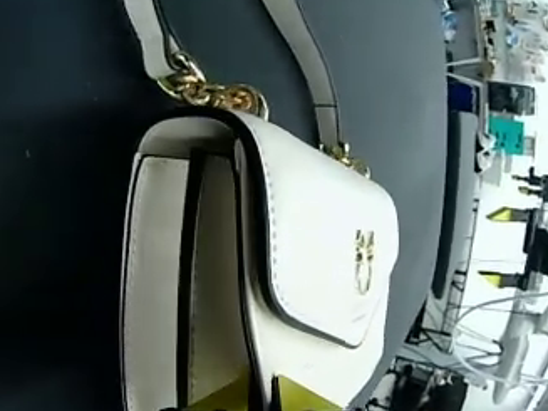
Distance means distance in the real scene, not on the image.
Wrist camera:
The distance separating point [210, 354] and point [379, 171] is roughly 12.0 inches.
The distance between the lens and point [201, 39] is 6.0 inches.
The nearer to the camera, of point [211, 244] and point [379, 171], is point [211, 244].
